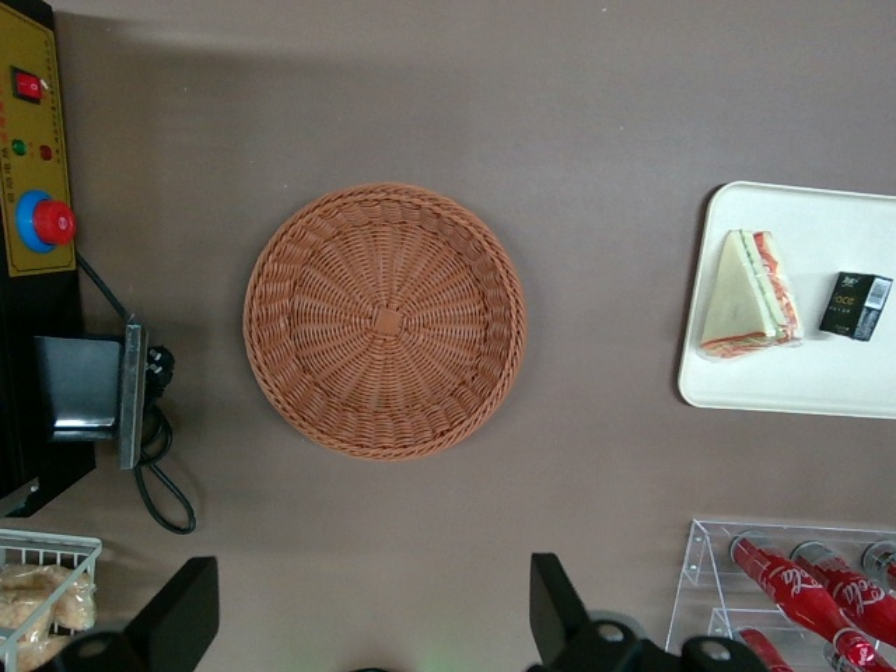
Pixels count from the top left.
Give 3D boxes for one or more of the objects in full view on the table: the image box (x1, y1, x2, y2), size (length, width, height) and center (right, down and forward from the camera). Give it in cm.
1. round wicker basket: [244, 183, 526, 461], [28.4, 28.3, 5.9], [-6.6, -1.3, 59.3] cm

